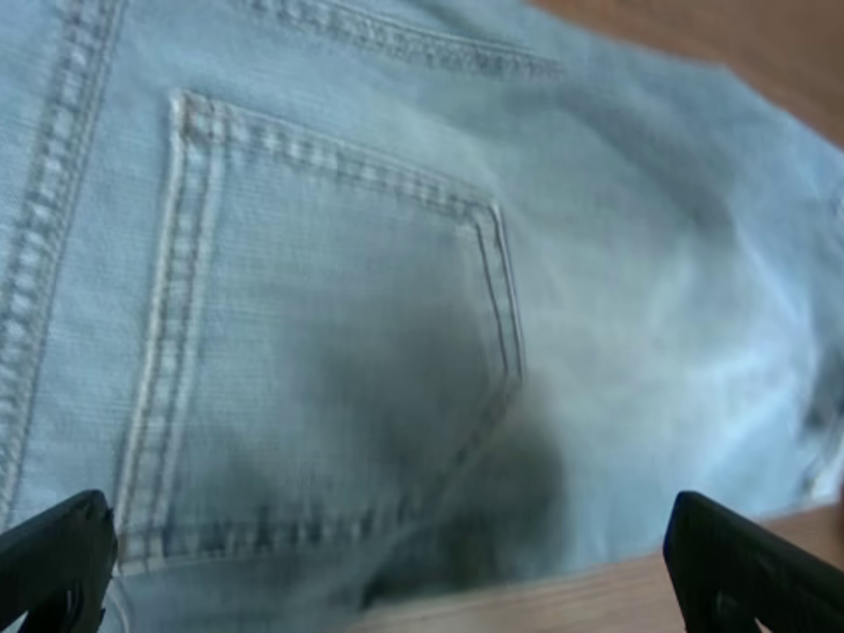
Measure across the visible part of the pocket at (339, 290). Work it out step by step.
Physical size ≈ 13.1 cm
Endpoints: (302, 548), (360, 148)
Apparent size = sqrt((360 - 302)^2 + (548 - 148)^2) = 404 px
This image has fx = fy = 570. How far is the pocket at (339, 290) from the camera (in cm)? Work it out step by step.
Distance = focal length * physical size / apparent size = 570 * 13.1 / 404 = 18.5 cm
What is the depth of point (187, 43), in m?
0.153
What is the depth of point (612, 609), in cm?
28.9
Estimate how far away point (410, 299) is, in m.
0.195
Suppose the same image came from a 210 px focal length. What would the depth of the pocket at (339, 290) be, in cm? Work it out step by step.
Distance = focal length * physical size / apparent size = 210 * 13.1 / 404 = 6.8 cm
